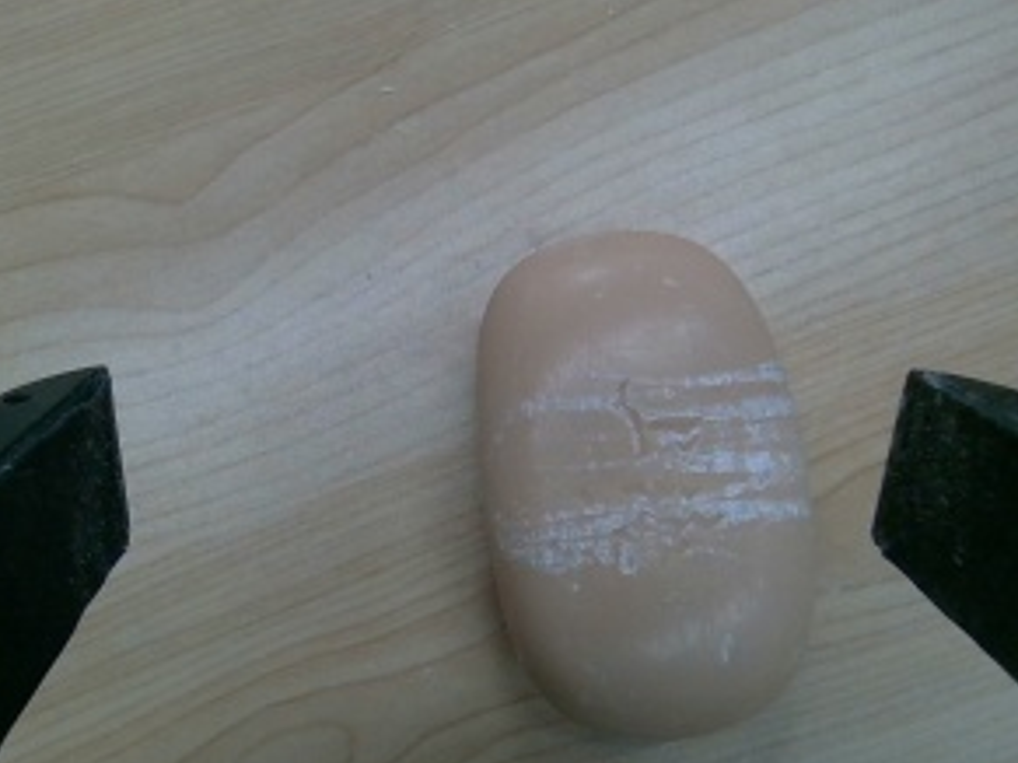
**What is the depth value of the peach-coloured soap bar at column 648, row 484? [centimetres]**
Its depth is about 12.9 cm.

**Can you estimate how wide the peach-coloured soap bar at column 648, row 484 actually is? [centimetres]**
Approximately 5.5 cm.

